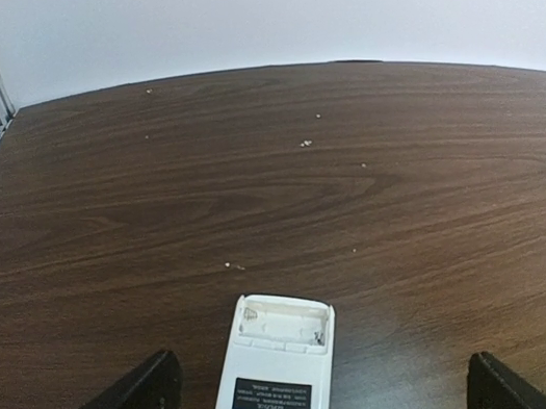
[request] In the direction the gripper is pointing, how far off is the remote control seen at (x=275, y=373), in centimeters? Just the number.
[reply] 4.1
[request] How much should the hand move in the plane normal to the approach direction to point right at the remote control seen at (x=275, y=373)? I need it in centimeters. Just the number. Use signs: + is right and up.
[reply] [-2.3, -5.5]
